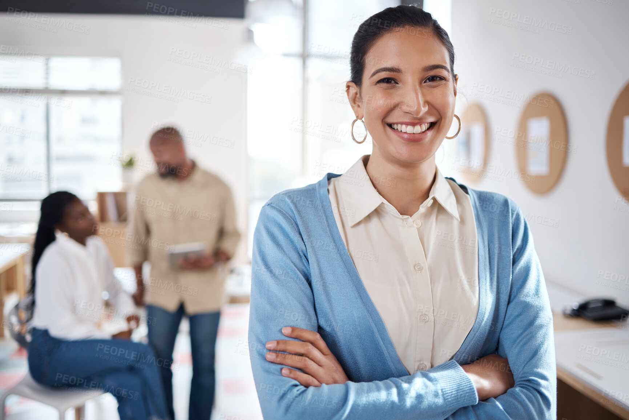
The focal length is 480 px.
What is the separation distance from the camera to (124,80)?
258 inches

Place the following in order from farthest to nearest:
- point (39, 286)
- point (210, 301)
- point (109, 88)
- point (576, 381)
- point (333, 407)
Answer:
point (109, 88) → point (210, 301) → point (39, 286) → point (576, 381) → point (333, 407)

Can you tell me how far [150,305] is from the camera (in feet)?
8.41

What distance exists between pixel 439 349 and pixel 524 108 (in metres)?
2.48

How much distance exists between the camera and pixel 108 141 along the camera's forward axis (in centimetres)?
678

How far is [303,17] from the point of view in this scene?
626cm

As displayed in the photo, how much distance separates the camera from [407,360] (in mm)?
1066

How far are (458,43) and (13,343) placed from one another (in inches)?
178

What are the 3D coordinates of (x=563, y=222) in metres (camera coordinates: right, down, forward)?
(1.42, 0.07, 2.73)

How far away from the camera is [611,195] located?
2.32 metres

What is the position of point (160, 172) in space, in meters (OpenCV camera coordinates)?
(-0.88, -0.21, 2.72)

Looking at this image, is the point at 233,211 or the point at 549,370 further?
the point at 233,211

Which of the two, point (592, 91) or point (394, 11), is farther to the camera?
point (592, 91)

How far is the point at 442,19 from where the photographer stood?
3.81 metres

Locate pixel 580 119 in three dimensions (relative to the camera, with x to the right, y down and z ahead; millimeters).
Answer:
(1429, -488, 2561)

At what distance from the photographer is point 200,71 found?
259 inches

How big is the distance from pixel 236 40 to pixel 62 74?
2.46m

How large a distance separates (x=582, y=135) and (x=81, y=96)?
251 inches

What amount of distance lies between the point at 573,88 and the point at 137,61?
5641 mm

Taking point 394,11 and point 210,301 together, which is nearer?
point 394,11

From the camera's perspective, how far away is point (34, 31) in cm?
632

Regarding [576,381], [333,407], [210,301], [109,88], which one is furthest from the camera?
[109,88]

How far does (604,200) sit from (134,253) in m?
2.49
